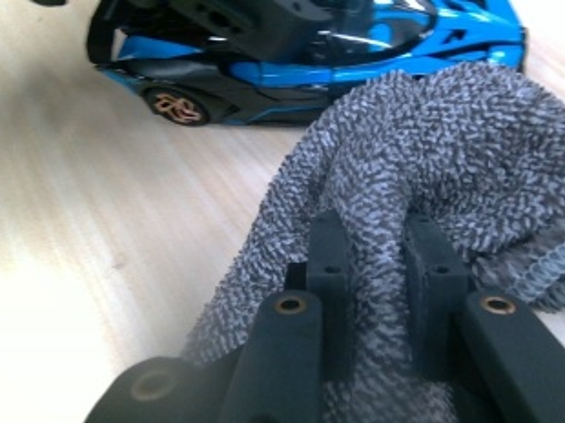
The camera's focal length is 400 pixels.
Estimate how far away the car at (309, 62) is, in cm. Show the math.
Actual size: about 14.0 cm
Endpoints: (93, 62), (522, 62)
Size in the image = 522 - 93 = 429 px
Distance from the camera = focal length * actual size / size in the image = 400 * 14.0 / 429 = 13.1 cm
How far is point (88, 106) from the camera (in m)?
0.167
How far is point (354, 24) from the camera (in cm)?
12.7
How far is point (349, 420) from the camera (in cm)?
7.2
